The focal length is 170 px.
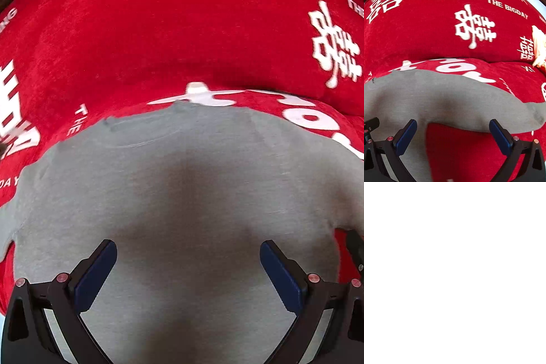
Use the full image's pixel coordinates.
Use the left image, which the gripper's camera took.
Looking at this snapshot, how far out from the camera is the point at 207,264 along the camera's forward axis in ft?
0.435

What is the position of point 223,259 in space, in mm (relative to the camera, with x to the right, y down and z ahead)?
(35, 66, 133)

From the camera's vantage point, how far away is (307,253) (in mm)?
119

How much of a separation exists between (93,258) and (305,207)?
187 millimetres

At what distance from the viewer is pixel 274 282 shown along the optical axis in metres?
0.077

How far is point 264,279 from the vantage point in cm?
11.8

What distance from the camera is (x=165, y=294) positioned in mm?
123

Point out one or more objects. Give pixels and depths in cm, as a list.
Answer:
- red cover (158,50): 21.7 cm
- grey shirt (186,196): 16.9 cm

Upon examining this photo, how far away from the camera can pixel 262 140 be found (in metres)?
0.195

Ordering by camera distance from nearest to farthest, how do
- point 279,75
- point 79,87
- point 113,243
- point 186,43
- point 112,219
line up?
point 113,243 → point 112,219 → point 186,43 → point 279,75 → point 79,87

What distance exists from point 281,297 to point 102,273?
0.102 metres

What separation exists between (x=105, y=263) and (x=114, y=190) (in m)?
0.109

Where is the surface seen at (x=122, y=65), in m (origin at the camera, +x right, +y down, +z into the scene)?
(-0.104, -0.203, 0.236)

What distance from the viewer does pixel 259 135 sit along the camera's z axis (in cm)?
20.0

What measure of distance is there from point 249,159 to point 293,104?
0.209 meters

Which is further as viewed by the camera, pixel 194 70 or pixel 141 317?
pixel 194 70

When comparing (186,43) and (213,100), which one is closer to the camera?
(186,43)

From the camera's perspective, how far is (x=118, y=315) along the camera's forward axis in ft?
0.378
